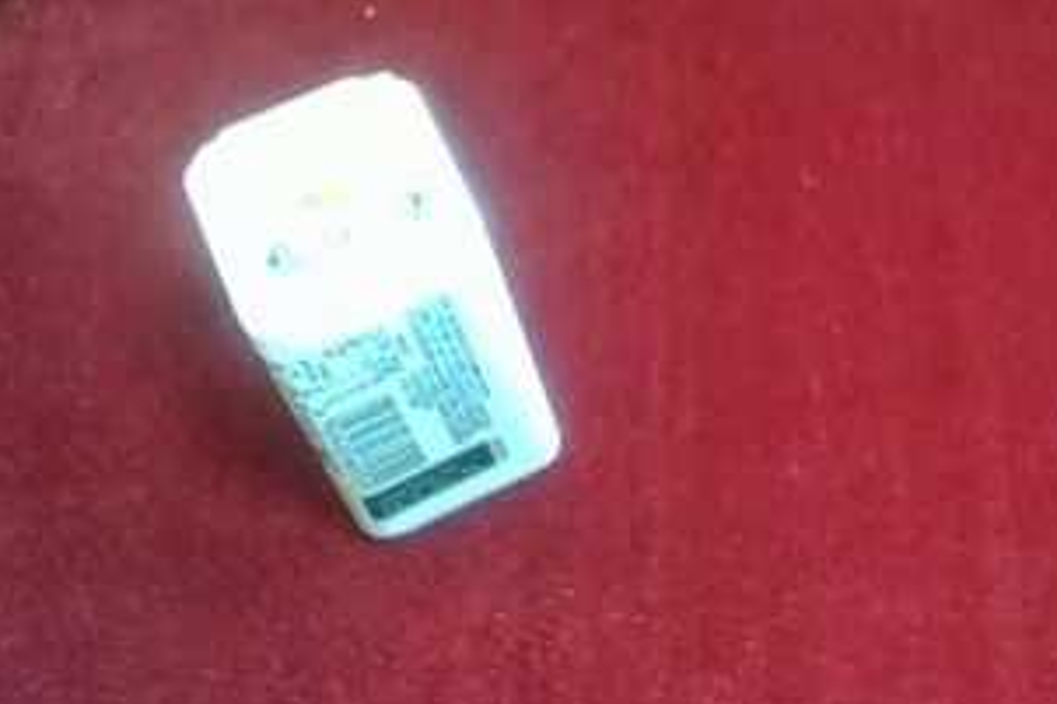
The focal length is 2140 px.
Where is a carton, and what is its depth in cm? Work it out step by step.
Pixel: (376, 302)
Edges: (259, 355), (494, 254)
Apparent size = √((494 - 259)² + (355 - 254)²) = 256 px
True size ≈ 4.1 cm
Distance = focal length · true size / apparent size = 2140 · 4.1 / 256 = 34.3 cm
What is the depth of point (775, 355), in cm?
42.1
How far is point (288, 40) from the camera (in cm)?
47.4
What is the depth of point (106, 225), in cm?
45.0
